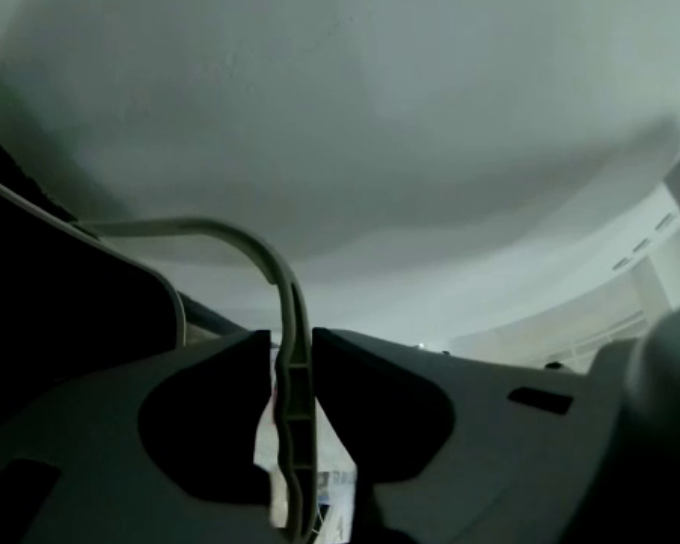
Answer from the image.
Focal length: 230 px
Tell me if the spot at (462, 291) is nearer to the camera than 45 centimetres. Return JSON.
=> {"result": true}
